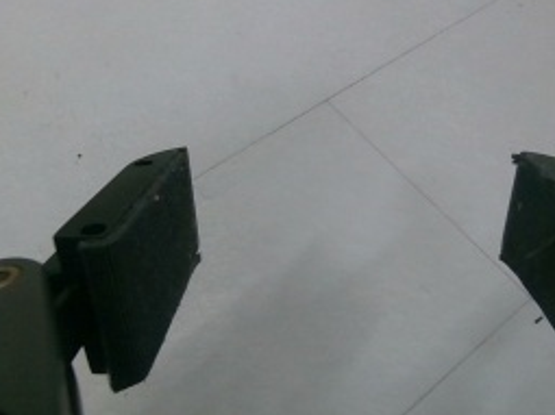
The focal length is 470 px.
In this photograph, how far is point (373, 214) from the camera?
143mm

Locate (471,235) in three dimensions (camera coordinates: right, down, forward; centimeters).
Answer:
(5.8, 0.8, 13.7)

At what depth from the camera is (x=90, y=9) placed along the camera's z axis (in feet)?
0.652

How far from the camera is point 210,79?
0.176 m

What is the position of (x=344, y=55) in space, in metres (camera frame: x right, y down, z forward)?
(0.026, -0.057, 0.178)

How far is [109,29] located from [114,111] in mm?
43

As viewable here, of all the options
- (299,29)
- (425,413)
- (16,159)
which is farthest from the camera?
(299,29)

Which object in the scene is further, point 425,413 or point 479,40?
point 479,40

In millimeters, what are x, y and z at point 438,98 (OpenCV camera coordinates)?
(57, -39, 165)

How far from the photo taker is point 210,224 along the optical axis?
5.72 inches

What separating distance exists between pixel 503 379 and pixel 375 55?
0.395 feet

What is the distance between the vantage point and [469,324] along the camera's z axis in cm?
12.4

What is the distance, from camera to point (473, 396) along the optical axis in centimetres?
11.5

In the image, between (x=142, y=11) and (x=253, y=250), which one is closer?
(x=253, y=250)

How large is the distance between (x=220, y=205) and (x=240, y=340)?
4.3 cm

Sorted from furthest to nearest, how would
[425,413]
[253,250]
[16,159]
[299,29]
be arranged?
[299,29] → [16,159] → [253,250] → [425,413]

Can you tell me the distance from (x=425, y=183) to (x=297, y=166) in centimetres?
4.2

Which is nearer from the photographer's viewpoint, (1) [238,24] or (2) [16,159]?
(2) [16,159]

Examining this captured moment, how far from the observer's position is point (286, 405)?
0.117m

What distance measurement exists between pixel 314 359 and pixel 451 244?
0.053m

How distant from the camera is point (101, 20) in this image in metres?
0.195

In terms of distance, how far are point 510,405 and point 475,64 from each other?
120mm

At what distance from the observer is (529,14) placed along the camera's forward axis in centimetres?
18.4
